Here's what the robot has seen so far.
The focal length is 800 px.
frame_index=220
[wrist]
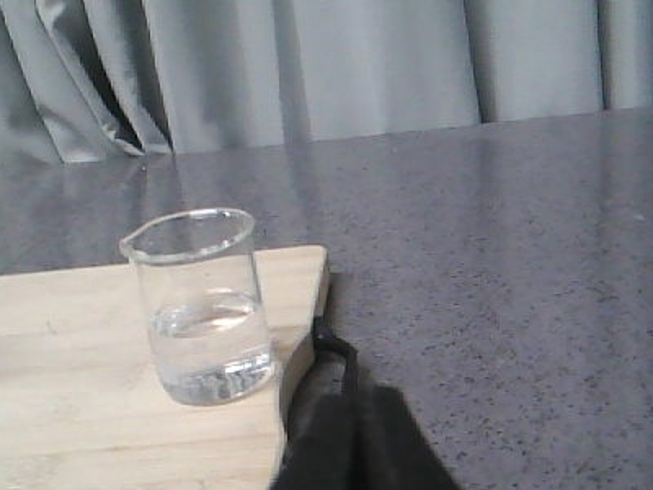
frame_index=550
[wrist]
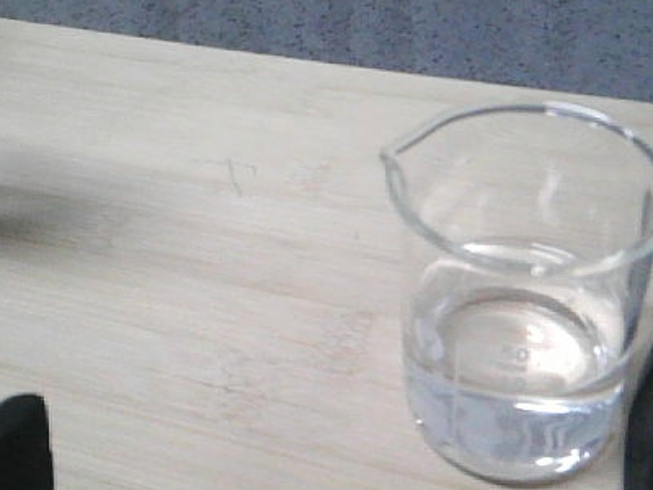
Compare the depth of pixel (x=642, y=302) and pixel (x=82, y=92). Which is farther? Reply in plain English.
Of the pair pixel (x=642, y=302) and pixel (x=82, y=92), the one farther out is pixel (x=82, y=92).

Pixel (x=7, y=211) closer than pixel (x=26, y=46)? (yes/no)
yes

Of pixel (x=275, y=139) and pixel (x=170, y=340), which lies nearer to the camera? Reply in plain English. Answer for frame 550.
Checking pixel (x=275, y=139) against pixel (x=170, y=340), the one with less depth is pixel (x=170, y=340).

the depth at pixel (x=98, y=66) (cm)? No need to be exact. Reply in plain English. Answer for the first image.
From the lens, pixel (x=98, y=66) is about 75 centimetres away.

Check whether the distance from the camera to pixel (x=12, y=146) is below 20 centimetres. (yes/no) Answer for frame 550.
no

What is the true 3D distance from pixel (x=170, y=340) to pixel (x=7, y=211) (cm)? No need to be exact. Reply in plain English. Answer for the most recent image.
As the crow flies, pixel (x=170, y=340) to pixel (x=7, y=211) is 8 centimetres.

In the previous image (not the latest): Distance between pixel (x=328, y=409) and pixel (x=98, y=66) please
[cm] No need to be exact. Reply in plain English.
distance from pixel (x=328, y=409) to pixel (x=98, y=66) is roughly 70 centimetres

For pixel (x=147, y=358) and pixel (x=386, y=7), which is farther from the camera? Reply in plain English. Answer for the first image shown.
When pixel (x=147, y=358) and pixel (x=386, y=7) are compared by camera distance, the farther is pixel (x=386, y=7).

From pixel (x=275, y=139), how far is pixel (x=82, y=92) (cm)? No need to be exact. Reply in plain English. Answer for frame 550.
From pixel (x=275, y=139) to pixel (x=82, y=92) it is 8 centimetres.

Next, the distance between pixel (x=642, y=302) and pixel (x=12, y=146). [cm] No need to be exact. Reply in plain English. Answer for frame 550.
The estimated distance from pixel (x=12, y=146) to pixel (x=642, y=302) is 19 centimetres.

